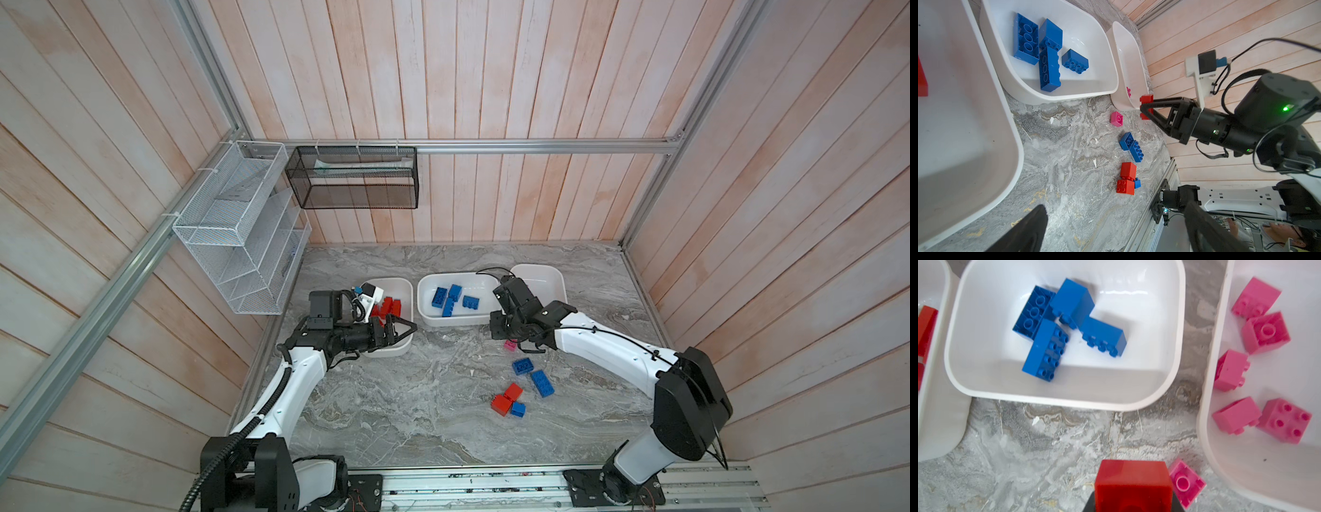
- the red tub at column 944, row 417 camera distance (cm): 22
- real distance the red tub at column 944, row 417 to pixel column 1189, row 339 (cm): 30
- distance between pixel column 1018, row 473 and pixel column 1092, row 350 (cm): 17
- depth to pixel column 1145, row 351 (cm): 23
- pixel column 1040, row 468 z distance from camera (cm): 23
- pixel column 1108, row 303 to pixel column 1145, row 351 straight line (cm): 8
